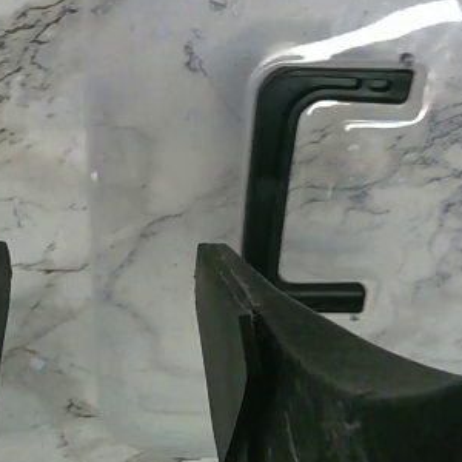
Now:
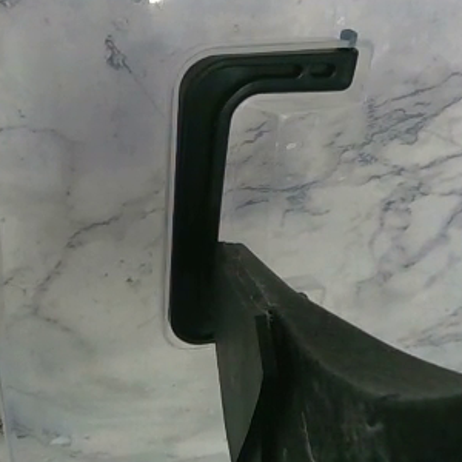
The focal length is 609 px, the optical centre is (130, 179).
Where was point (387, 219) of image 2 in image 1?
[446, 220]
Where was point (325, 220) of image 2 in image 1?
[386, 220]
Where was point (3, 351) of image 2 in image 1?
[77, 334]
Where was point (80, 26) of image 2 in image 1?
[163, 33]
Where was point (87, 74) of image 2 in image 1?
[166, 77]
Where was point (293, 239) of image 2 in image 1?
[354, 237]
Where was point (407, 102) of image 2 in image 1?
out of view
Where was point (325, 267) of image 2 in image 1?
[385, 265]
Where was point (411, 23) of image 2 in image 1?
out of view
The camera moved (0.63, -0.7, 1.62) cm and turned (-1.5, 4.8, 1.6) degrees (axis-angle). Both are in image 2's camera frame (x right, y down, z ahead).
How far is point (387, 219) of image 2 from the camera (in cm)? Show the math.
Match in image 1: (446, 220)
Lens distortion: small
Corrected for the turn = (446, 220) rotated by (1.5, -4.8, -1.6) degrees = (384, 195)
Shift in y = 195 − 219 = -24 px
Pixels from centre = 195 − 179 = 16 px
Depth = (focal length × move down − pixels from centre × move ahead) / shift = (609 × (-0.7) − 16 × 1.62) / (-24) = (-426.3 − 25.92) / (-24) = -452.22 / (-24) = 18.8 cm
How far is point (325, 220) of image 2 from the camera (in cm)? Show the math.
Match in image 1: (386, 220)
Lens distortion: small
Corrected for the turn = (386, 220) rotated by (1.5, -4.8, -1.6) degrees = (328, 197)
Shift in y = 197 − 220 = -23 px
Pixels from centre = 197 − 179 = 18 px
Depth = (focal length × move down − pixels from centre × move ahead) / shift = (609 × (-0.7) − 18 × 1.62) / (-23) = (-426.3 − 29.16) / (-23) = -455.46 / (-23) = 19.8 cm
